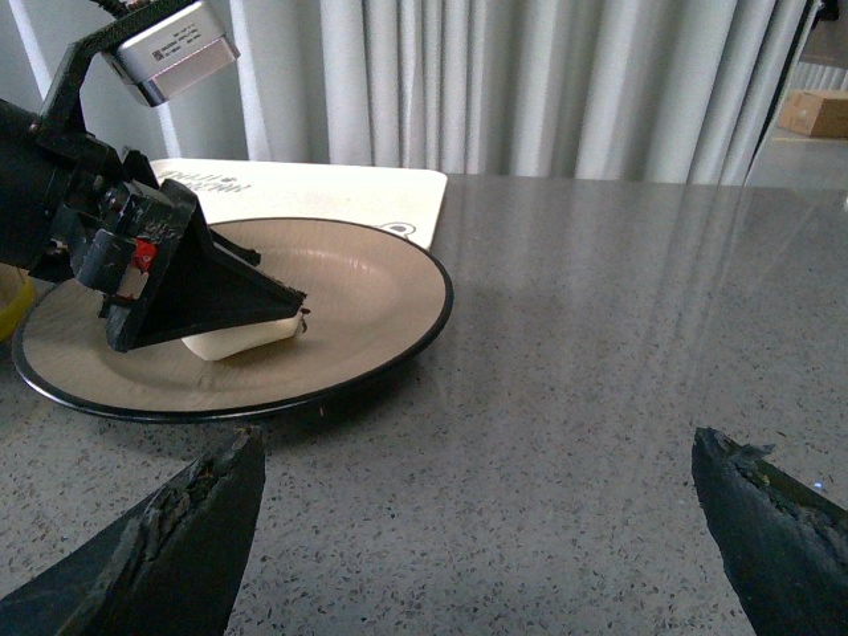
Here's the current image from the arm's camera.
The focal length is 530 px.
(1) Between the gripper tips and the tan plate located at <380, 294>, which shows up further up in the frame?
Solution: the tan plate located at <380, 294>
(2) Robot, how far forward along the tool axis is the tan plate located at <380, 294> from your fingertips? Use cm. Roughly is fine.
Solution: 22
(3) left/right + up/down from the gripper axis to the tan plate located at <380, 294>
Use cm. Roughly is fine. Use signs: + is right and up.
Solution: [-4, -8]
